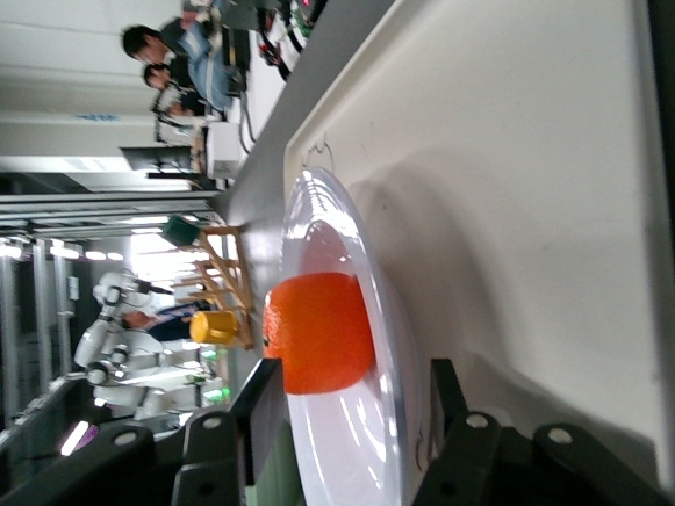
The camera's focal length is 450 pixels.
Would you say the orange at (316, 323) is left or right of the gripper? left
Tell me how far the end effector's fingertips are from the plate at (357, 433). 13.1 cm
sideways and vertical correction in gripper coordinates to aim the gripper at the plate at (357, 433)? right by 0.1 cm; down by 7.9 cm
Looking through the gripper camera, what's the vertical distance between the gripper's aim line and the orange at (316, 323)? up by 0.4 cm
